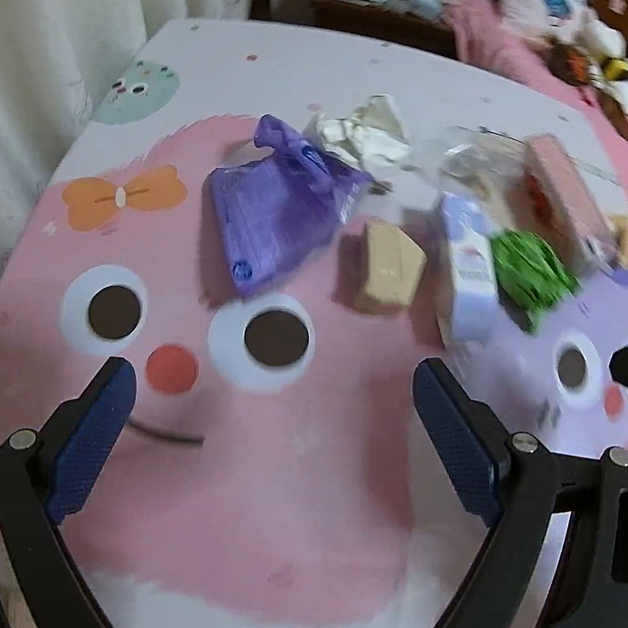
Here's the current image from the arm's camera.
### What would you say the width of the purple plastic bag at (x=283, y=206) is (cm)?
I'd say 9 cm.

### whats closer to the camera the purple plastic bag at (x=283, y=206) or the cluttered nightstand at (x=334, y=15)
Pretty sure it's the purple plastic bag.

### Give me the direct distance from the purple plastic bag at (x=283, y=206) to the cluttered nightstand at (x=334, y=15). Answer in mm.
It comes to 969 mm.

